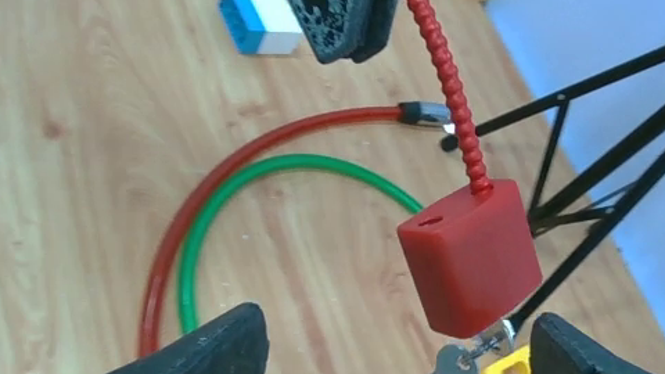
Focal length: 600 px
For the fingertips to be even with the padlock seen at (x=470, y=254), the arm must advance 0.7 centimeters.
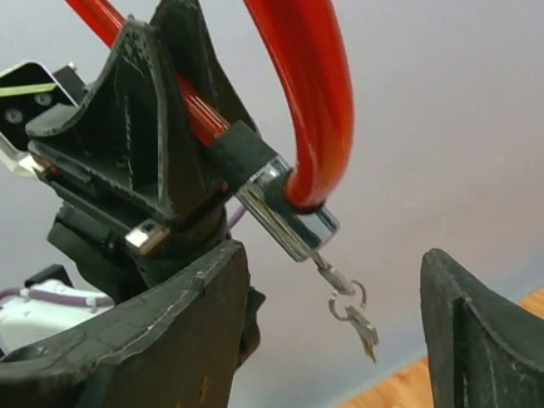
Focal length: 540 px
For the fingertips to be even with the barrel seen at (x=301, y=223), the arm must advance 4.0 centimeters.
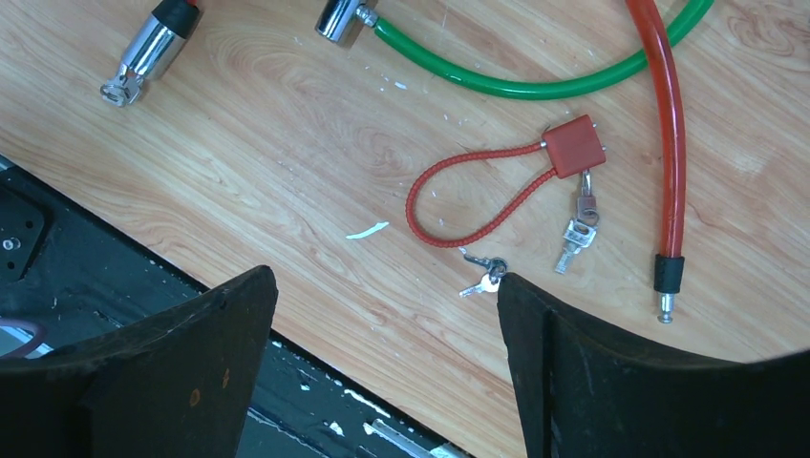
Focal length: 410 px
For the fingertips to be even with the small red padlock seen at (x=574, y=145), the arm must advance 12.7 centimeters.
